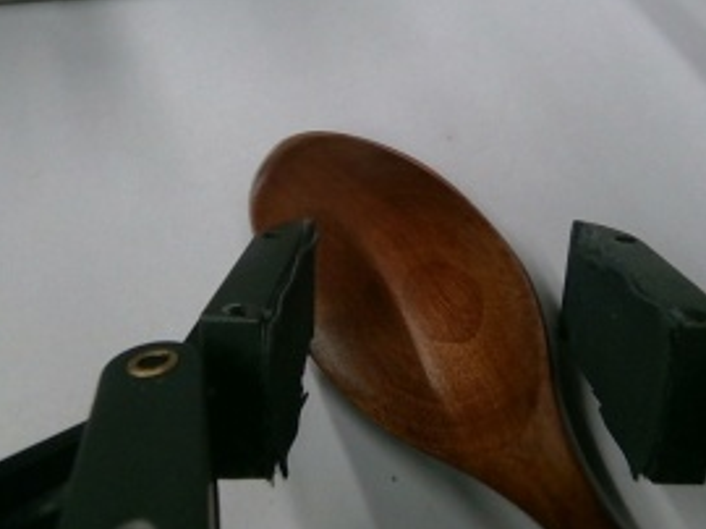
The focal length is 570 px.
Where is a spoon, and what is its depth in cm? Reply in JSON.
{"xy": [427, 346], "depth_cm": 9.8}
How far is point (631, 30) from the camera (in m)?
0.14
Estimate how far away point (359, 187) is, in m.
0.10
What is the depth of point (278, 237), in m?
0.09
